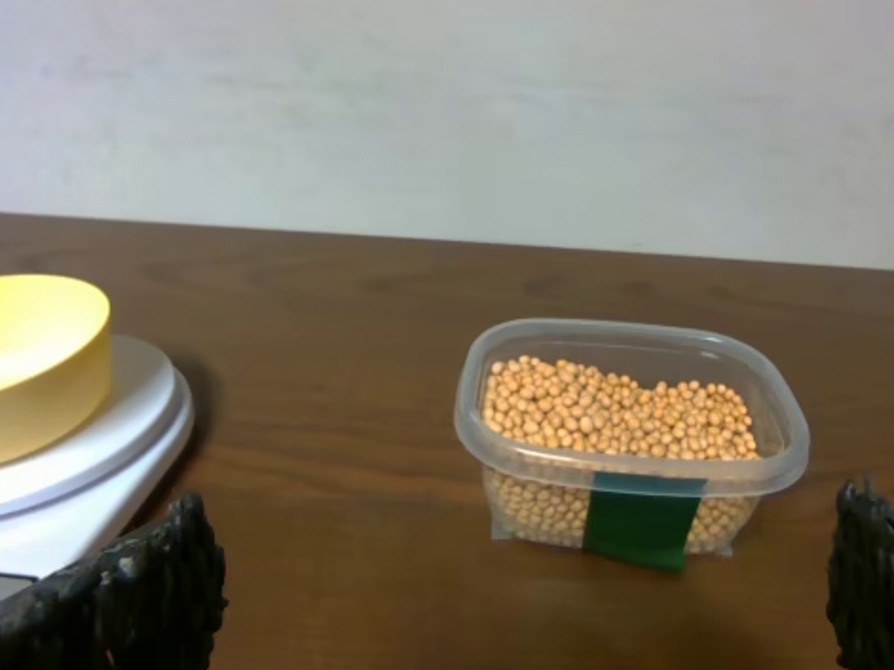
| the white scale at (x=112, y=441) distance from fingertips | 281 mm |
